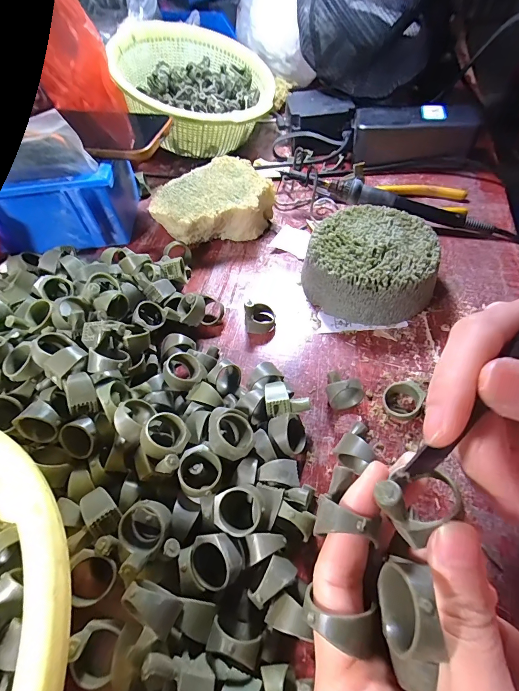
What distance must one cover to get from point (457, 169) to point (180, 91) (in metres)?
0.348

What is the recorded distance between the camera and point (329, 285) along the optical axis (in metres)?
0.266

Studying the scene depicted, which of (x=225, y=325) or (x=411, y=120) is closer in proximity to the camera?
(x=225, y=325)

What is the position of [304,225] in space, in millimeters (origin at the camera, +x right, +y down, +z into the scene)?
(48, -127, 358)

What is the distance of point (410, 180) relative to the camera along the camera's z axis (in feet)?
1.322

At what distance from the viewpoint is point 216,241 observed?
355mm

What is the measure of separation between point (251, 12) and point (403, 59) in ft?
0.757

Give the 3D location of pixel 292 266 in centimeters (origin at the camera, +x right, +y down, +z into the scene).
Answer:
(3.2, -7.7, 32.6)

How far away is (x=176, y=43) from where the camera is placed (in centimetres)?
45.9

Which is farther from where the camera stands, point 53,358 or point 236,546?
point 53,358

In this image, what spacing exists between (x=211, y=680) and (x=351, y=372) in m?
0.186

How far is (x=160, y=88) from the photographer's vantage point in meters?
0.427

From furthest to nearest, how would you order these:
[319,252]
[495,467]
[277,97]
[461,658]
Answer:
[277,97] > [319,252] > [495,467] > [461,658]

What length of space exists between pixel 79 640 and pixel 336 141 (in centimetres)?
49.5

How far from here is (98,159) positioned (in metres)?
0.305

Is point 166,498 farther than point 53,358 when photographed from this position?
No

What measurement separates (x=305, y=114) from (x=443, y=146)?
16.4 cm

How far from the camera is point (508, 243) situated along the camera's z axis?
0.320m

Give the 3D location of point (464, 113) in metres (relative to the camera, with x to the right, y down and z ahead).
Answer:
(0.220, -0.250, 0.362)

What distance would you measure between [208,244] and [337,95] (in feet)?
0.886

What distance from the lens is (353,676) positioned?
0.105 metres

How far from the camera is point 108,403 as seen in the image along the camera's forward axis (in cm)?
20.1

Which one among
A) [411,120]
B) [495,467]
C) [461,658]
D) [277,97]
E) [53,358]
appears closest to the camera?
[461,658]
